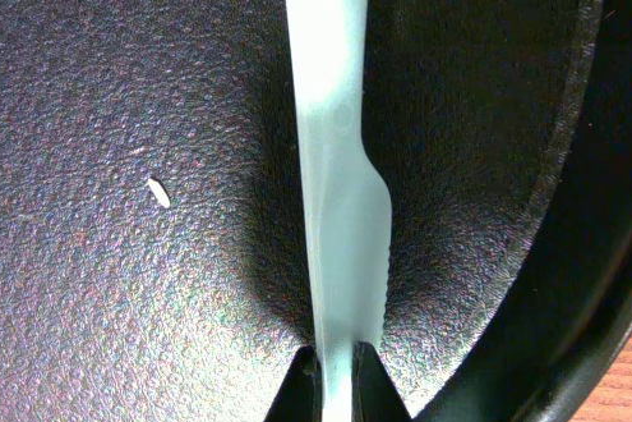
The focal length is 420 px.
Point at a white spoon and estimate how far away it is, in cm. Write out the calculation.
Position in the image: (341, 218)
Endpoints: (305, 231), (391, 224)
Span in pixels = √((391 − 305)² + (231 − 224)²) = 86 px
Actual span ≈ 1.9 cm
Distance from the camera = focal length × actual span ÷ span in pixels = 420 × 1.9 ÷ 86 = 9.3 cm
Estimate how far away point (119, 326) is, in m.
0.101
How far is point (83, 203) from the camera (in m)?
0.091
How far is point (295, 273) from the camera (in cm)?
9.7
